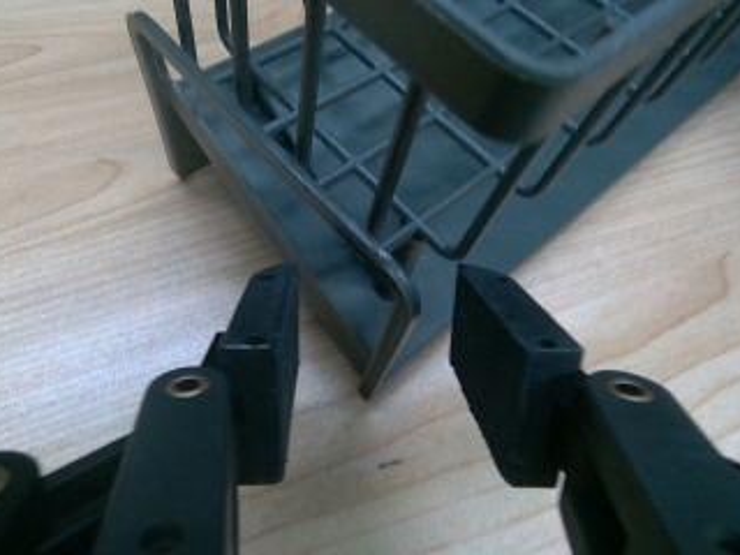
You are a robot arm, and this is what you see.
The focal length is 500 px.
<question>Say the depth of the point at (600,530).</question>
<answer>6.3cm</answer>
<question>I'd like the distance from the camera to the point at (15,394).</question>
<answer>12.1cm</answer>
<question>whats closer to the camera the point at (398,438) or the point at (697,79)</question>
<answer>The point at (398,438)</answer>
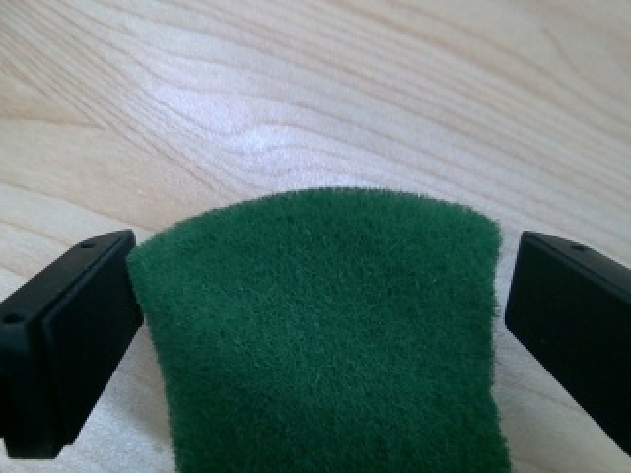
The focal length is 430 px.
<question>Say the depth of the point at (101,62).</question>
<answer>12.2cm</answer>
<question>I'd like the distance from the camera to the point at (472,259).</question>
<answer>8.7cm</answer>
<question>whats closer to the camera the point at (393,87) or the point at (310,215)</question>
<answer>The point at (310,215)</answer>
